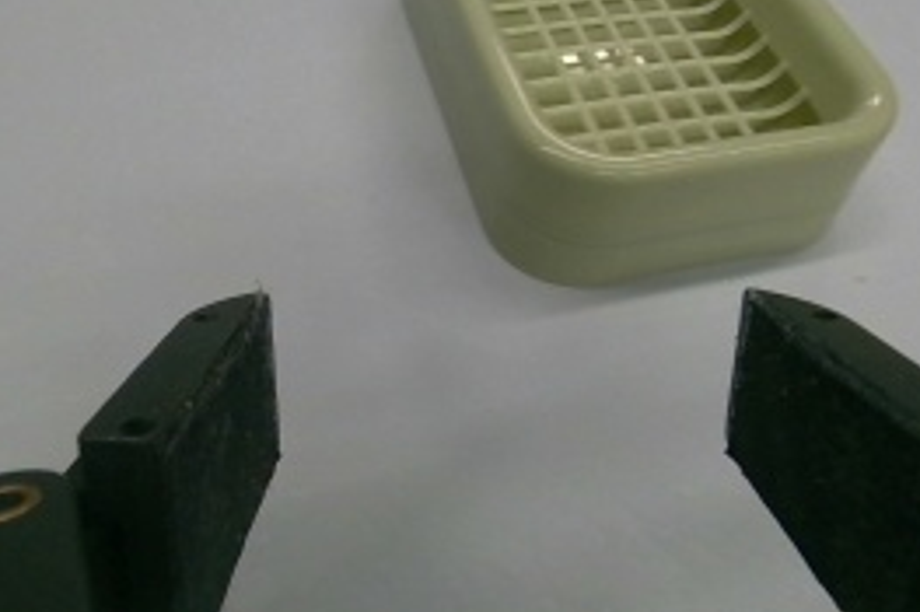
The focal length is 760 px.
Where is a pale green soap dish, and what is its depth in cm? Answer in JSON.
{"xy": [666, 96], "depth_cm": 17.6}
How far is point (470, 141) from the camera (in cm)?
17.2
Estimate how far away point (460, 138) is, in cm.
17.9
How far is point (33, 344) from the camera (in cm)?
15.0
